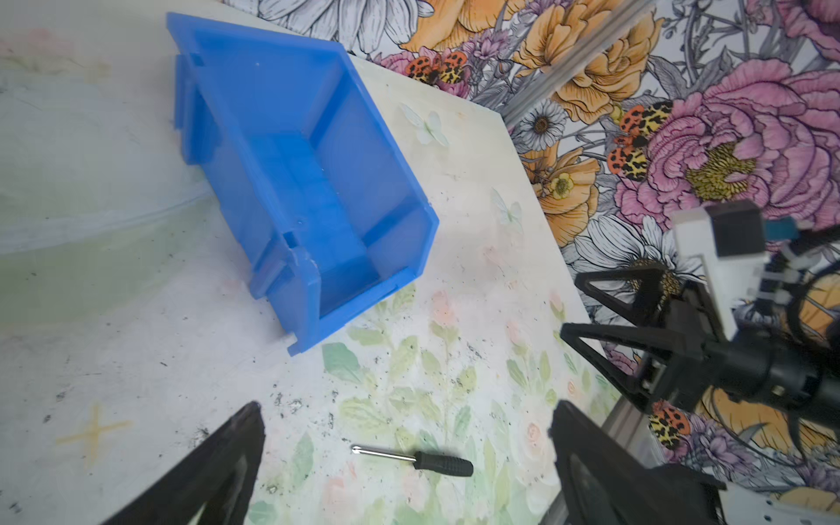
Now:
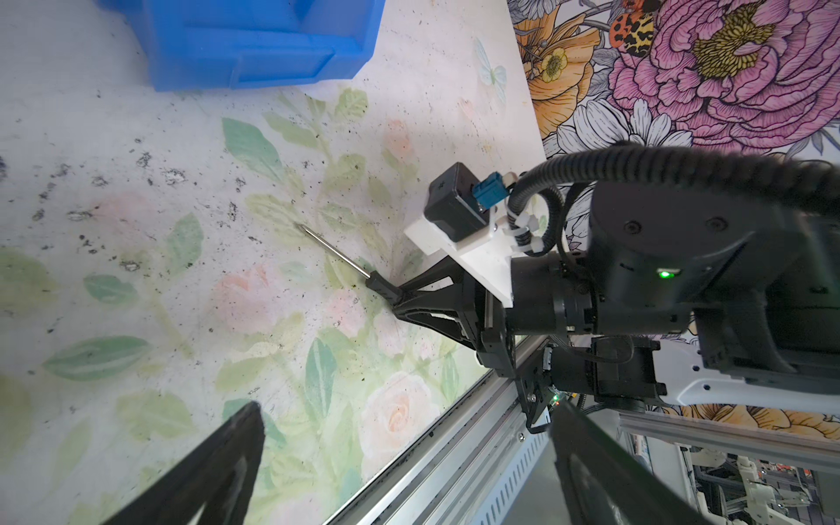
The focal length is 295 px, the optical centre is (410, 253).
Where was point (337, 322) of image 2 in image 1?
[408, 499]
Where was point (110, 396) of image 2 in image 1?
out of view
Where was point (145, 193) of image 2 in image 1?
[279, 425]
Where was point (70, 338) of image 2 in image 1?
out of view
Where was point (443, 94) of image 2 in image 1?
[471, 251]
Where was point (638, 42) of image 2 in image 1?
[634, 170]
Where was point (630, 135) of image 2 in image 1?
[645, 246]
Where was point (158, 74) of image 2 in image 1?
[296, 352]
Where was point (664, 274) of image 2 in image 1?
moved
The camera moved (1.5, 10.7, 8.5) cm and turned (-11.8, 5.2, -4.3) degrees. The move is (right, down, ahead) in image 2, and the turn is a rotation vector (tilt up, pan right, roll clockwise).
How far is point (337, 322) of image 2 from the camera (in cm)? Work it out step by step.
In image 1: (408, 499)
Lens distortion: small, but non-square pixels can throw off triangulation
Depth ≈ 24.4 cm
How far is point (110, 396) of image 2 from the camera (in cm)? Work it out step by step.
In image 1: out of view, so can't triangulate
Depth ≈ 15.2 cm
